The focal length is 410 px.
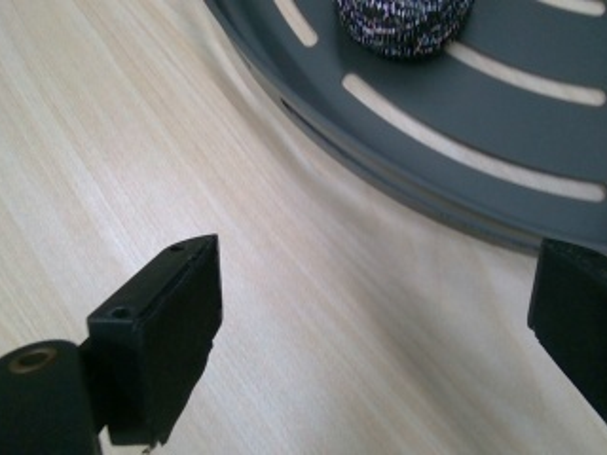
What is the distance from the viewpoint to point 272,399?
16.8cm

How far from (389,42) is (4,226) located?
0.628 feet

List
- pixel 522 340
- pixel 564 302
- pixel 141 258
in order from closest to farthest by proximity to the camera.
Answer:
pixel 564 302
pixel 522 340
pixel 141 258

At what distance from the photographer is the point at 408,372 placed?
6.29 inches

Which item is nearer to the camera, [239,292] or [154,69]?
[239,292]

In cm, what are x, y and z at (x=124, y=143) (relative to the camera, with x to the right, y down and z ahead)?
(-8.2, -3.9, 19.6)

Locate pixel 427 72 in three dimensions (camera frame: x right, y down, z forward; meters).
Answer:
(0.054, -0.067, 0.174)

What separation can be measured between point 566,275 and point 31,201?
0.217 metres

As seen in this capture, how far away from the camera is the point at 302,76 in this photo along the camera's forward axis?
0.183 metres

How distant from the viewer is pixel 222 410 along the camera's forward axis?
171mm

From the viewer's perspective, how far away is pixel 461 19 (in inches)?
6.26

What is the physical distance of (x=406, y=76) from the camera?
176mm

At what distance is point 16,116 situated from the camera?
20.8 cm

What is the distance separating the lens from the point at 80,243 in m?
0.193

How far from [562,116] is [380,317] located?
0.366ft

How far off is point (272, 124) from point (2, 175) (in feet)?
0.430

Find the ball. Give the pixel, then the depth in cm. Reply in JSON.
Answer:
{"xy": [404, 23], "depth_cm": 15.4}

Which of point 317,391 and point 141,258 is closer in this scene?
point 317,391
